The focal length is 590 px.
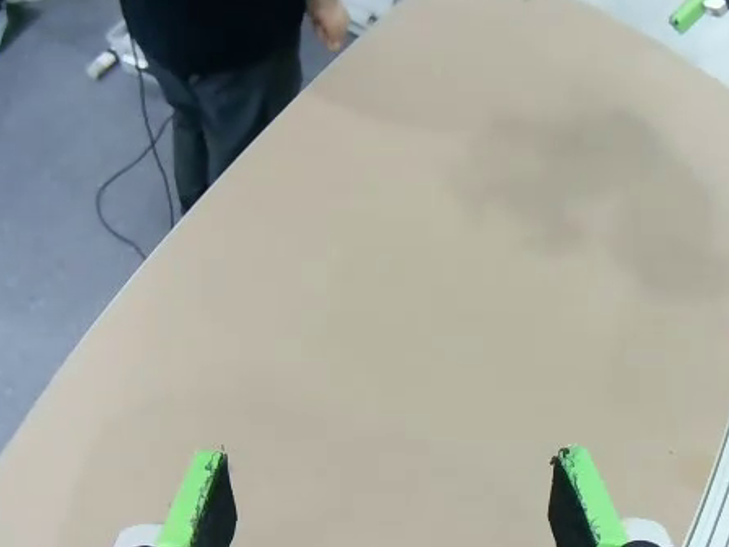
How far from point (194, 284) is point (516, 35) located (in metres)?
0.541

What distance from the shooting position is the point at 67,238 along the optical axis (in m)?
1.588

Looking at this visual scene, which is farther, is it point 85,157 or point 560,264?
point 85,157

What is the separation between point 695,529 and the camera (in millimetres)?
595

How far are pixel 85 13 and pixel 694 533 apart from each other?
2.540 metres

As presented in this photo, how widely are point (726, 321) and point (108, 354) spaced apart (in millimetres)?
648

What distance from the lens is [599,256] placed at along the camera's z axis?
1.951 ft

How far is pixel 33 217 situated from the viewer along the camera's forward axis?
5.291ft

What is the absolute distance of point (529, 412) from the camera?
51.4cm

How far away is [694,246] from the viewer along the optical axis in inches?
24.03

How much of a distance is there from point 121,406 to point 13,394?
1.143 meters

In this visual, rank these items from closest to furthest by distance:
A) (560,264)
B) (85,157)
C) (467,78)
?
(560,264), (467,78), (85,157)

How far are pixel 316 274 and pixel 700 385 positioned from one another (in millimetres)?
410

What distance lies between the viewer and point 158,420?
495 mm

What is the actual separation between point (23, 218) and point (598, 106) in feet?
5.342

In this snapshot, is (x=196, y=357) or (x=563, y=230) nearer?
(x=196, y=357)

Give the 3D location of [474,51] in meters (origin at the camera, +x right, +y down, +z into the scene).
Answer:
(0.140, -0.294, 0.730)

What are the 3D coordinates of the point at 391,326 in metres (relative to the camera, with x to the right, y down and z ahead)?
(0.025, 0.049, 0.547)

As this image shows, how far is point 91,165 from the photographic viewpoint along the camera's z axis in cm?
170.9

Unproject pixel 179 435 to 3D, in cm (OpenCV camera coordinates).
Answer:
(-16.5, 14.0, 49.0)

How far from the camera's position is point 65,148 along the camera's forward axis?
68.26 inches

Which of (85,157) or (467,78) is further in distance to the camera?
(85,157)

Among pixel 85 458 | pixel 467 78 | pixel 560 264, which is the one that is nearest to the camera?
pixel 85 458
